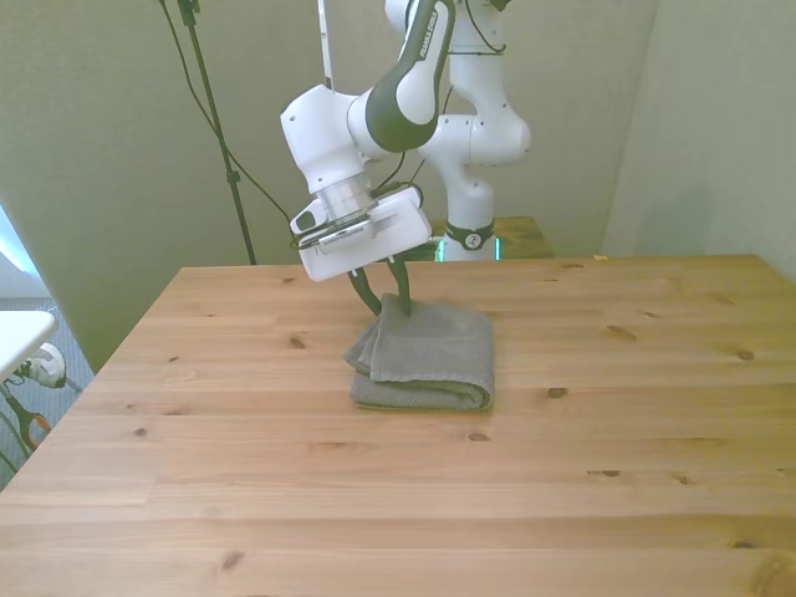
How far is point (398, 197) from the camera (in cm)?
68.6
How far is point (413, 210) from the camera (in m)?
0.688
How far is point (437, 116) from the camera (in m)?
0.653
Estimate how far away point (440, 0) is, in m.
0.683
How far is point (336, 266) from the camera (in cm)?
73.9
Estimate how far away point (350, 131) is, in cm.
69.4
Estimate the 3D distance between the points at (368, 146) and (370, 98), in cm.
6.6
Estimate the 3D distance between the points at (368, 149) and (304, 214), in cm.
13.0
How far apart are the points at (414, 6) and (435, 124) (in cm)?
17.4
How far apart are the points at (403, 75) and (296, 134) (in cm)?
16.0
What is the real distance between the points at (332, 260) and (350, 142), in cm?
17.2
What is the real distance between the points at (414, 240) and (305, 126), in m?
0.213
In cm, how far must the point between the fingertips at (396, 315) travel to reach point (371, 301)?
4.6
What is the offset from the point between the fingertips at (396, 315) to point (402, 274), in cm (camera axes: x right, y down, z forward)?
0.9, -6.3, -3.8
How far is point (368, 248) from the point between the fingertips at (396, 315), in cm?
11.9
